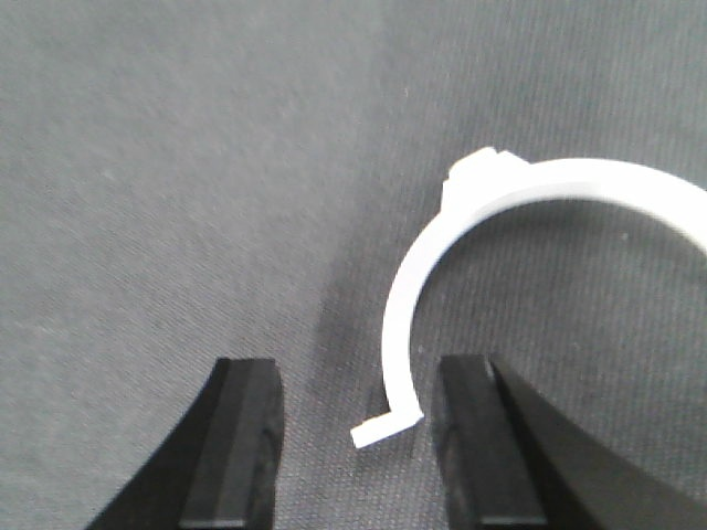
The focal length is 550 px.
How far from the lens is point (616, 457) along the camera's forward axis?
76 mm

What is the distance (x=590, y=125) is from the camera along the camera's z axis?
19.6 cm

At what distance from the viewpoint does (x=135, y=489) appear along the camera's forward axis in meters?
0.075

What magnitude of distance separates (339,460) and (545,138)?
137 millimetres

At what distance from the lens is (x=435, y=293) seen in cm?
19.8

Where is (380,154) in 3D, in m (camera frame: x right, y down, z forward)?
(0.010, -0.037, 0.214)

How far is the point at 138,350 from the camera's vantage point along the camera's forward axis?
0.729ft

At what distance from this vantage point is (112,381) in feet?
0.728

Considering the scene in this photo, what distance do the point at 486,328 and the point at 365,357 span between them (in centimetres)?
4.4

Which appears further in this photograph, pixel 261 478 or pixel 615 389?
pixel 615 389

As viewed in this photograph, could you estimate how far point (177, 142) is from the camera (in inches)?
9.40

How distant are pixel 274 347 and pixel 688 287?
14.4 centimetres

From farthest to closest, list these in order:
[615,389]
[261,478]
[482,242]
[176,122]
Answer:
1. [176,122]
2. [482,242]
3. [615,389]
4. [261,478]

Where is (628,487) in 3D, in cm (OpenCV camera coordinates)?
(3.4, 3.0, 6.9)

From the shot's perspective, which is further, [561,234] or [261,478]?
[561,234]

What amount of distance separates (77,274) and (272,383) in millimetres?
173

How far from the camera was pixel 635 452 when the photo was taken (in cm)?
17.2

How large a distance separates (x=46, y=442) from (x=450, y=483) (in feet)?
0.652

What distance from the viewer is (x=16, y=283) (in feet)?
0.800

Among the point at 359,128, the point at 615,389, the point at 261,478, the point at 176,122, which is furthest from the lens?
the point at 176,122

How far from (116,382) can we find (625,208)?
20.2cm

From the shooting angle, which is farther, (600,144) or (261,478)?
(600,144)

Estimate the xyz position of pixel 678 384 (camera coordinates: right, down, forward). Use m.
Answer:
(0.101, 0.043, 0.173)
